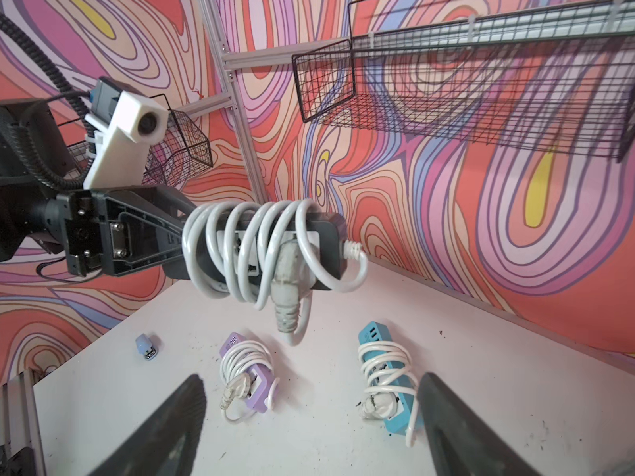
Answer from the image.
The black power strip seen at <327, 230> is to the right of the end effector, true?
Yep.
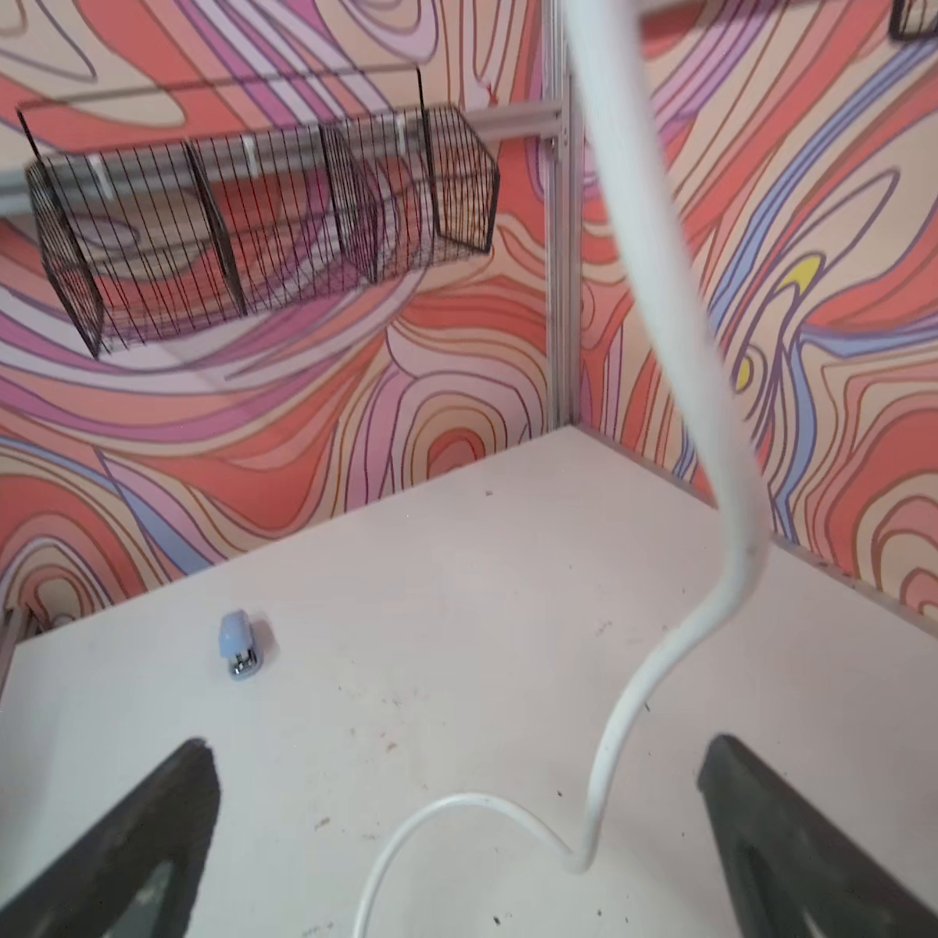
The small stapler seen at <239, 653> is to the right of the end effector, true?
Nope.
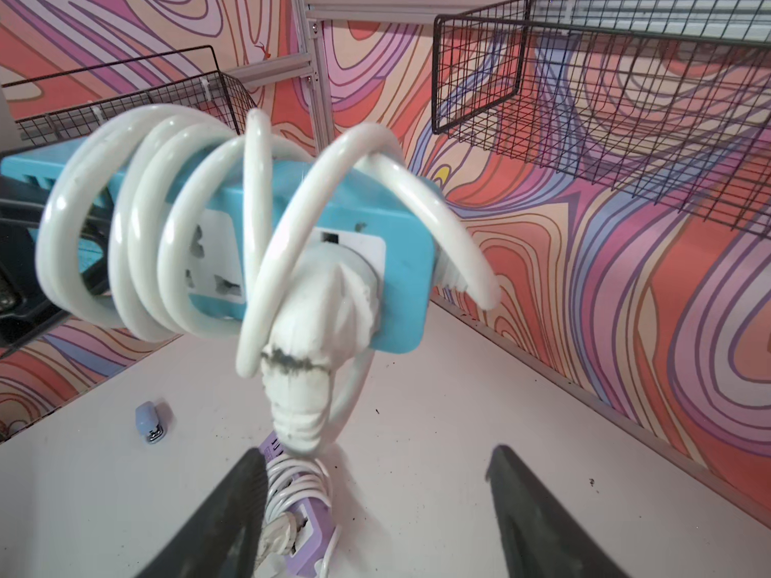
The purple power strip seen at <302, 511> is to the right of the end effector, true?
Nope.
